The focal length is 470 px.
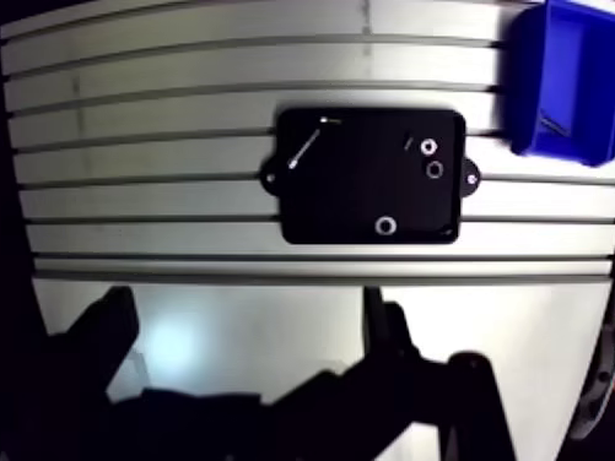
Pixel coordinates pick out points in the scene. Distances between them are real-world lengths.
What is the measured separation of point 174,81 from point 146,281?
250 mm

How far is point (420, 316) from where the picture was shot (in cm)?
55.8

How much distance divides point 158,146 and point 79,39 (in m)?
0.17

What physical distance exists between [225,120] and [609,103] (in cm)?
42.0

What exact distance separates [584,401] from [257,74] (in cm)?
64.5

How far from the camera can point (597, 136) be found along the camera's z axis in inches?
17.20

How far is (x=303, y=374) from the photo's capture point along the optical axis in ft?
1.97

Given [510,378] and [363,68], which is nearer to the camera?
[363,68]

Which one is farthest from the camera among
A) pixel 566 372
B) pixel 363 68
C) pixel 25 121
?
pixel 566 372

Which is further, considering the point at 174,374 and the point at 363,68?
the point at 174,374

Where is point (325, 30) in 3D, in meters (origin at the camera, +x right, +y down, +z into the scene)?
(0.018, -0.212, 0.464)

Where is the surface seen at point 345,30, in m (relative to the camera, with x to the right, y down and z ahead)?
(0.038, -0.211, 0.463)

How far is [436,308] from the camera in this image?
0.55m

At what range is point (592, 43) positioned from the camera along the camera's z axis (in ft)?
1.40

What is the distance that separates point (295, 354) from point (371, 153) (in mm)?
272

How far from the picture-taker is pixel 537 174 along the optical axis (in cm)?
49.6

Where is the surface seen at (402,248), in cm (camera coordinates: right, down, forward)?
(11.0, 2.1, 54.0)

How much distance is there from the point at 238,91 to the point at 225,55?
43 millimetres

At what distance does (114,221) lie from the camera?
56.3cm

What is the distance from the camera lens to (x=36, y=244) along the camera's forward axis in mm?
582

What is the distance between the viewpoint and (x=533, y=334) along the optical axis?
1.817 feet

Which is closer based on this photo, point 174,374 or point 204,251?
point 204,251

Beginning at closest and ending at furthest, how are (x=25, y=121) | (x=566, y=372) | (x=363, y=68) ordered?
1. (x=363, y=68)
2. (x=25, y=121)
3. (x=566, y=372)
